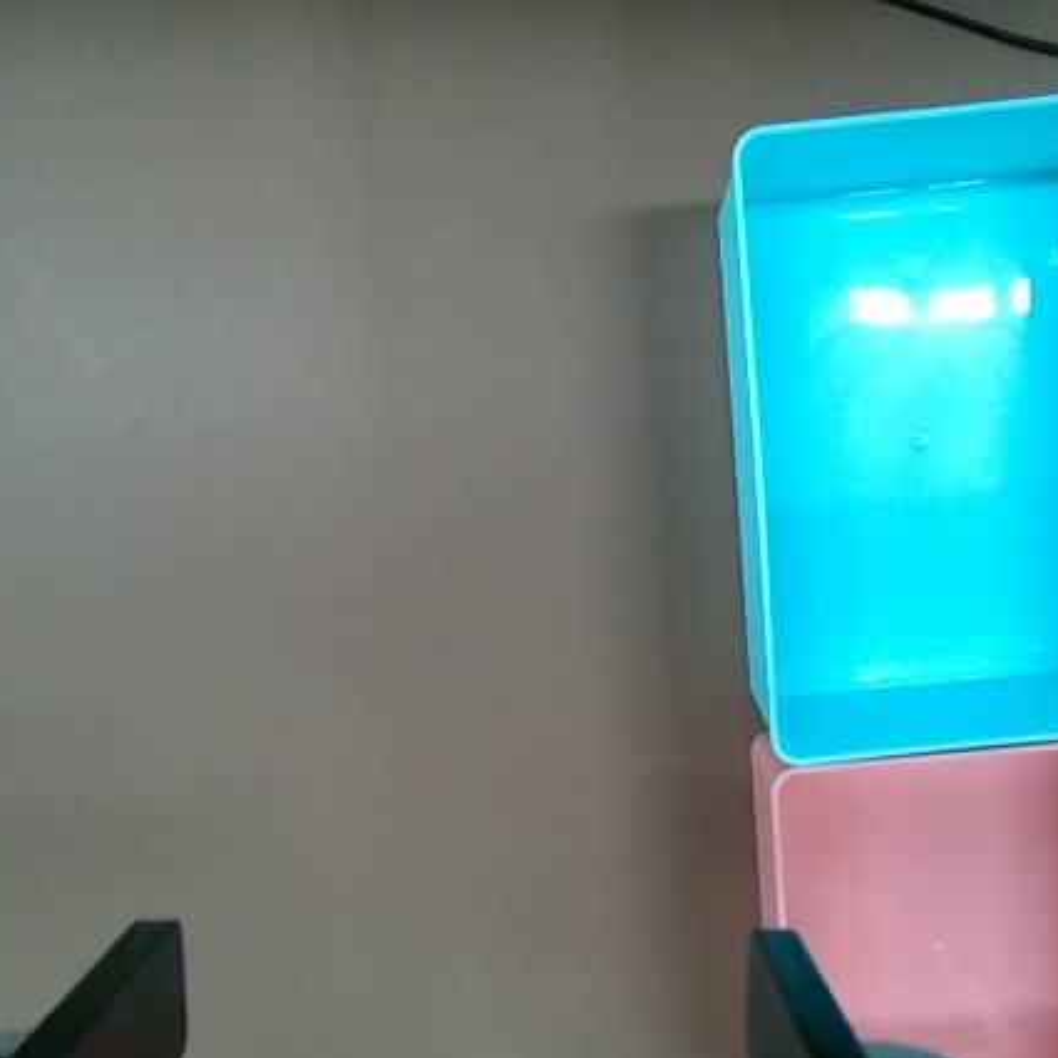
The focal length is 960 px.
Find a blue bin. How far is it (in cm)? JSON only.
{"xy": [982, 296], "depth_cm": 57.0}
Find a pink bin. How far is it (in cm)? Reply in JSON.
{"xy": [1009, 912], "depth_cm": 62.3}
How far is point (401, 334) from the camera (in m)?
0.575
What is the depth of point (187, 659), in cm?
60.5
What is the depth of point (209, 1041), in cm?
64.2
